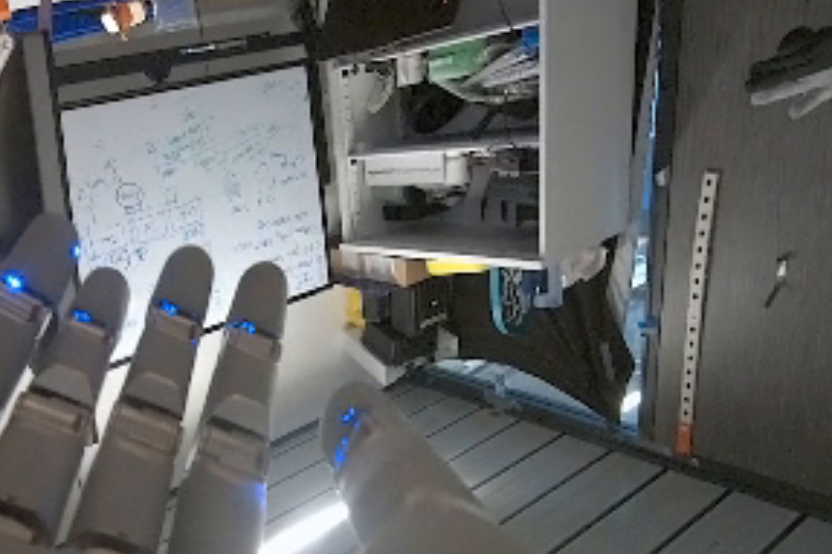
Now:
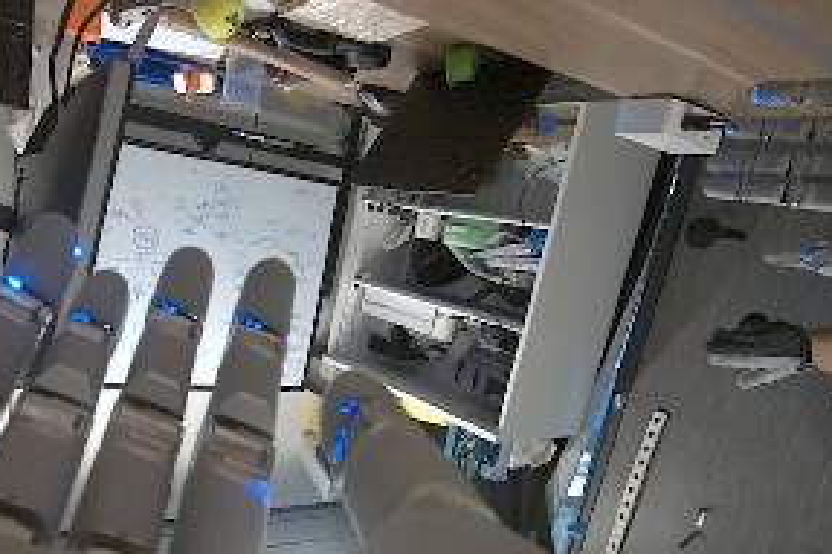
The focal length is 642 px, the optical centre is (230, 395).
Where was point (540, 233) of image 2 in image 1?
[531, 30]
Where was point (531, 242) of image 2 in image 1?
[524, 44]
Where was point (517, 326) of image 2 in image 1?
[532, 139]
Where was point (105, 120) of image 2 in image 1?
[36, 105]
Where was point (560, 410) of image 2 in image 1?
[602, 209]
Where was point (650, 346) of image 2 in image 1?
[682, 106]
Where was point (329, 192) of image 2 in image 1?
[297, 75]
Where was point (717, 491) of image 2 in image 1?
[793, 234]
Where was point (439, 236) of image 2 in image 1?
[424, 76]
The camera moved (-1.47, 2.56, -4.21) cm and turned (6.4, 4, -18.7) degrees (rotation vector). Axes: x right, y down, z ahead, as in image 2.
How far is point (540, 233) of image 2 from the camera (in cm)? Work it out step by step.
Same point in image 1: (531, 30)
Lens distortion: small, but non-square pixels can throw off triangulation
Estimated depth: about 216.9 cm
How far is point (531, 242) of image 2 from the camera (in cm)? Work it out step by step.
Same point in image 1: (524, 44)
Lens distortion: small, but non-square pixels can throw off triangulation
Estimated depth: about 219.3 cm
